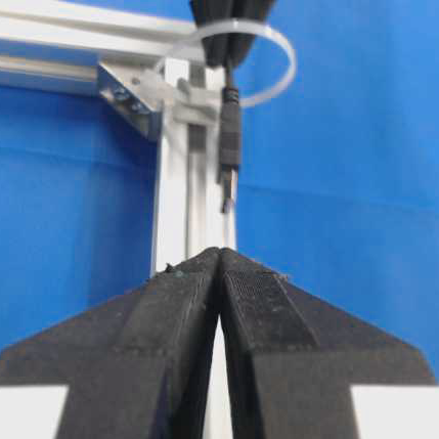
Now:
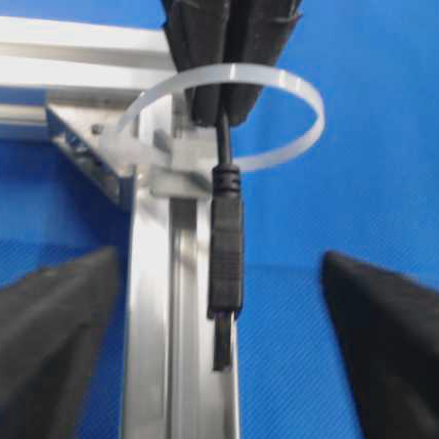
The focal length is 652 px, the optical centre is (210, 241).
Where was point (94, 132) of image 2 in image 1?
[134, 83]
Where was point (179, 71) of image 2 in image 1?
[199, 27]
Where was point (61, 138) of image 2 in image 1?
[107, 91]
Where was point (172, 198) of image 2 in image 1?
[189, 123]
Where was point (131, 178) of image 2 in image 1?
[160, 112]
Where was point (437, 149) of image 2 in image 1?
[383, 118]
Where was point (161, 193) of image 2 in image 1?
[181, 120]
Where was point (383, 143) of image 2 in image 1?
[342, 112]
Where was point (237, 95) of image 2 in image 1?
[238, 45]
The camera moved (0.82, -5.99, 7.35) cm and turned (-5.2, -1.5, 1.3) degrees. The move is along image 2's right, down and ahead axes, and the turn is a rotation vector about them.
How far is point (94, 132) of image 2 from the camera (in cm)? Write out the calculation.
Match in image 1: (134, 83)
Lens distortion: small
Without the rotation = (134, 83) rotated by (5.2, 1.5, -1.3) degrees = (145, 21)
Parallax in y = 21 - 132 = -111 px
Pixels from centre = 21 - 241 = -220 px
Depth = (focal length * move down - pixels from centre * move ahead) / parallax = (652 * (-5.99) - (-220) * 7.35) / (-111) = (-3905.48 - (-1617)) / (-111) = -2288.48 / (-111) = 20.6 cm
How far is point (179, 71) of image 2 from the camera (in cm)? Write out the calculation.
Match in image 1: (199, 27)
Lens distortion: small
Without the rotation = (199, 27) rotated by (5.2, 1.5, -1.3) degrees = (210, -41)
Parallax in y = -41 - 71 = -112 px
Pixels from centre = -41 - 241 = -282 px
Depth = (focal length * move down - pixels from centre * move ahead) / parallax = (652 * (-5.99) - (-282) * 7.35) / (-112) = (-3905.48 - (-2072.7)) / (-112) = -1832.78 / (-112) = 16.4 cm
